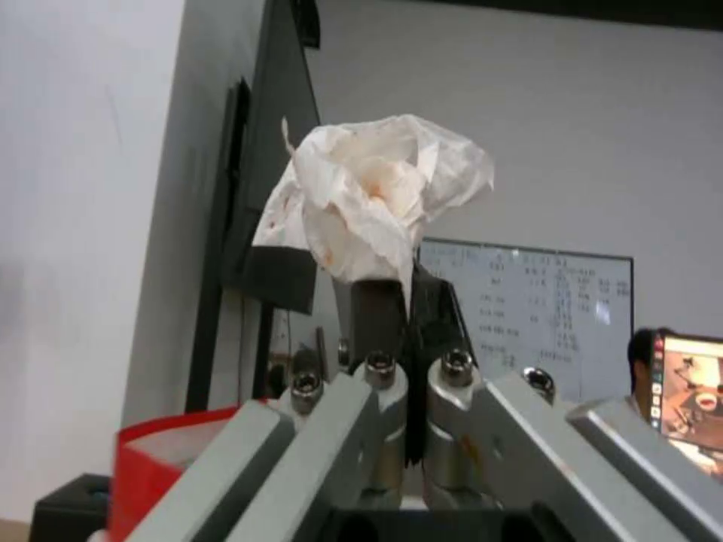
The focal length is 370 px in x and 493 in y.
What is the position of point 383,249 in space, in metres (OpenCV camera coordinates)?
(0.007, -0.006, 0.125)

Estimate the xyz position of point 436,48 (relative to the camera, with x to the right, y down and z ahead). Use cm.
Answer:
(60.8, -140.1, 306.5)

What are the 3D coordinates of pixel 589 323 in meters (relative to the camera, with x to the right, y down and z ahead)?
(1.696, 0.288, 2.758)

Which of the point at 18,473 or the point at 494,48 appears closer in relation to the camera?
the point at 18,473

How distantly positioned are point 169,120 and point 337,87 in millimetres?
2396

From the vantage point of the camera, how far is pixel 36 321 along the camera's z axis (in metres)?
0.794

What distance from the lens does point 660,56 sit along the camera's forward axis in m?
2.983

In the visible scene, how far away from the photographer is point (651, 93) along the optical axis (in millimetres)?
2947

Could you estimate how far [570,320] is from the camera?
2.766m

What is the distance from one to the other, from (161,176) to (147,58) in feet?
0.711

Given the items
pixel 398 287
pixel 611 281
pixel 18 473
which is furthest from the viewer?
pixel 611 281

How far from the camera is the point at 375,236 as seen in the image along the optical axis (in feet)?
0.412

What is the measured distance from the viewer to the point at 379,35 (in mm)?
3095

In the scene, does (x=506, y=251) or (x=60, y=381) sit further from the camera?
(x=506, y=251)

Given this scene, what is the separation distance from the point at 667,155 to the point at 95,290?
370.3cm

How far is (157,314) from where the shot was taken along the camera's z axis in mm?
858

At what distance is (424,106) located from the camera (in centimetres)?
300.7

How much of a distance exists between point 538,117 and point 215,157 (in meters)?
2.743

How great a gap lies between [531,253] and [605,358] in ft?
2.590

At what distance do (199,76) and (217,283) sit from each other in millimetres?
409

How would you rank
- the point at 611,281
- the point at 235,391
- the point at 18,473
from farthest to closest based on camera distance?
1. the point at 611,281
2. the point at 235,391
3. the point at 18,473

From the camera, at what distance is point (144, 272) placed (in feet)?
2.636

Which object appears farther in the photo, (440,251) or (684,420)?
(440,251)
